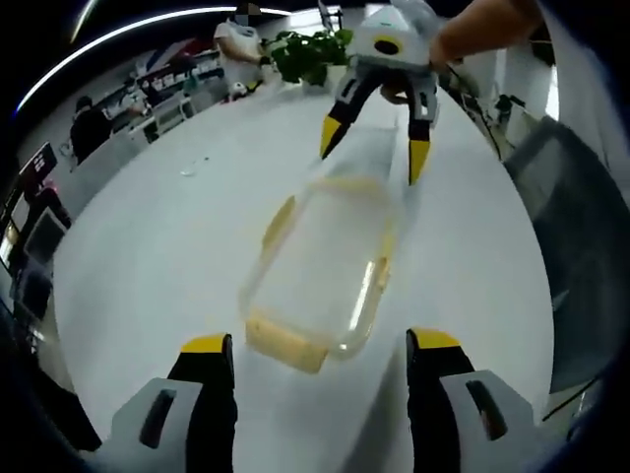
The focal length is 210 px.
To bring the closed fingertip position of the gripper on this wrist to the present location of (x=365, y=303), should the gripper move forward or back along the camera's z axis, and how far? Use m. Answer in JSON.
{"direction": "forward", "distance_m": 0.034}

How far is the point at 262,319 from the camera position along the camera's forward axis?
153mm

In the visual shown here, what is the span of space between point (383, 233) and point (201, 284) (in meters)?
0.189

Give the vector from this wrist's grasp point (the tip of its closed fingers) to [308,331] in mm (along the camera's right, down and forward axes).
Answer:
(-6, 21, 23)

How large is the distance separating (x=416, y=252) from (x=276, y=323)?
141mm

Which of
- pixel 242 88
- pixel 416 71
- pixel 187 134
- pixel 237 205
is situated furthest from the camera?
pixel 242 88

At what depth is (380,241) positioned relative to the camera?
0.643ft

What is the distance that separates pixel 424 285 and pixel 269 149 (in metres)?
0.328

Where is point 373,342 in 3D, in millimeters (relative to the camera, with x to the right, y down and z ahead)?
(39, 78, 137)

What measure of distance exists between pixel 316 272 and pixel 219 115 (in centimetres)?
75.6

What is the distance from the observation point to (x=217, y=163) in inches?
13.37

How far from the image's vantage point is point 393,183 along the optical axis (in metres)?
0.254

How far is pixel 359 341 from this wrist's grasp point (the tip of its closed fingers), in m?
0.044

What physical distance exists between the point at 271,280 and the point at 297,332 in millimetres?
53

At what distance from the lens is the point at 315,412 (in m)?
0.106

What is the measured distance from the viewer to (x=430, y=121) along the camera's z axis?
0.550 feet

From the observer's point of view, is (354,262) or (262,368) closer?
(262,368)

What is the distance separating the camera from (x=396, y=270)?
0.175 meters

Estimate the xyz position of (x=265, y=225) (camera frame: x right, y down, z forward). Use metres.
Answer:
(-0.060, -0.013, 0.223)

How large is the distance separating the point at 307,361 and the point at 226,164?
336 millimetres

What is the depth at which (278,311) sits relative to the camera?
0.159m

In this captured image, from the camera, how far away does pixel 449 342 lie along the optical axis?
0.082m

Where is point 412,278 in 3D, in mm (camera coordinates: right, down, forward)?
(81, 36, 168)

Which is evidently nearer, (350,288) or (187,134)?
(350,288)

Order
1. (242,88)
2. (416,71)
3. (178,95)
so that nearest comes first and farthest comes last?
(416,71) < (242,88) < (178,95)

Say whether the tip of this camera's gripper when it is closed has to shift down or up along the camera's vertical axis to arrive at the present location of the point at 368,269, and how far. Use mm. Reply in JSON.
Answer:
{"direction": "up", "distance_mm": 22}

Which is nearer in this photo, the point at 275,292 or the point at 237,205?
the point at 275,292
